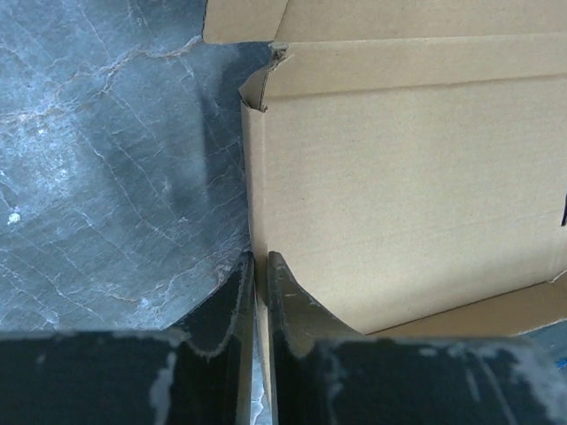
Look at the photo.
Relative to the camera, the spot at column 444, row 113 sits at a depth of 18 cm.
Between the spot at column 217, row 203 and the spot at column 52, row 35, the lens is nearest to the spot at column 52, row 35.
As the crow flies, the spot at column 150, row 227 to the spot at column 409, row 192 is 12 cm.
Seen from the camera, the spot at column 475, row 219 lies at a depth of 21 cm.
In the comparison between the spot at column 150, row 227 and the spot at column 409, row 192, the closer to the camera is the spot at column 150, row 227.
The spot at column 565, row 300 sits 25 cm from the camera.
